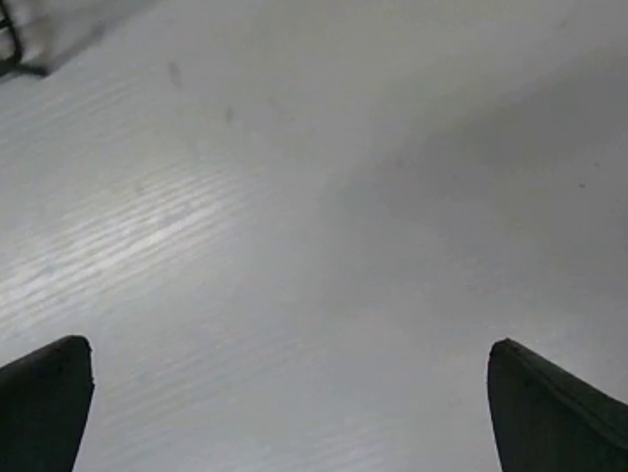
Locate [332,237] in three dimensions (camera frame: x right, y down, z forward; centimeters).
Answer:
(0.8, 0.1, 30.2)

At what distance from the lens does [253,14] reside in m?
0.291

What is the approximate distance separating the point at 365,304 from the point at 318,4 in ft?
0.422

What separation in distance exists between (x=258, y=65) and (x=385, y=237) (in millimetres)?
91

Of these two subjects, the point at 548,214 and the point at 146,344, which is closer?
the point at 548,214

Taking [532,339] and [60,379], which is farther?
[532,339]

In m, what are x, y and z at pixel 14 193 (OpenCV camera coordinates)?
(-0.134, -0.019, 0.308)

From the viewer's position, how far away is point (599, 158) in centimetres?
29.0

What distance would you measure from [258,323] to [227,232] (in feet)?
0.142

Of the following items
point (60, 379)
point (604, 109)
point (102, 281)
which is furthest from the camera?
point (102, 281)

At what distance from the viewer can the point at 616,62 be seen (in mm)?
284

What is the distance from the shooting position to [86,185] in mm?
306

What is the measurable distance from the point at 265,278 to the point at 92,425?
111mm

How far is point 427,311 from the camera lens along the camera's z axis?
304 mm

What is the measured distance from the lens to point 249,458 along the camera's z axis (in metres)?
0.320

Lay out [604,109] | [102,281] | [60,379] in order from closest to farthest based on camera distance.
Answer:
1. [60,379]
2. [604,109]
3. [102,281]

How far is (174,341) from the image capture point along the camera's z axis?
313 mm

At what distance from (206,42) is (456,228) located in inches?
5.22

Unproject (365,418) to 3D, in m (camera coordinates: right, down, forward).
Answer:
(0.024, 0.084, 0.313)

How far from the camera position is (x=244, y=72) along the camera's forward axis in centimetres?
29.4

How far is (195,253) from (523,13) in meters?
0.171

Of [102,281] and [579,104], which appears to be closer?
[579,104]

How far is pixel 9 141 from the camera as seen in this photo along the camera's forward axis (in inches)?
12.01
